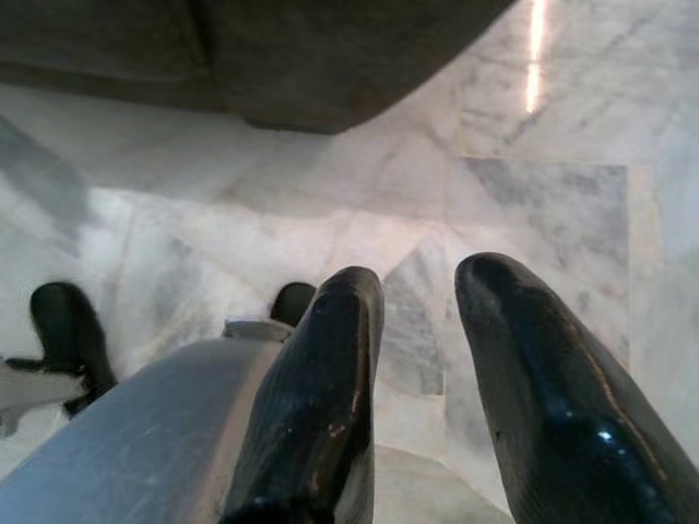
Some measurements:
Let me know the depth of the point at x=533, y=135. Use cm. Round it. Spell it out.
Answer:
Seventy-one centimetres.
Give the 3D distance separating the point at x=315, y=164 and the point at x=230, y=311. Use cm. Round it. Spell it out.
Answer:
Twenty-four centimetres.
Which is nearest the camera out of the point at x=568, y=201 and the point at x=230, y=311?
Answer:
The point at x=230, y=311.
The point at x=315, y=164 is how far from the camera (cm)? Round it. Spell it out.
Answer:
Sixty-four centimetres.
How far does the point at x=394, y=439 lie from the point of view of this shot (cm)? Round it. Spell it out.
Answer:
Sixty-four centimetres.
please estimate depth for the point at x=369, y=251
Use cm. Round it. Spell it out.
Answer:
Sixty-five centimetres.
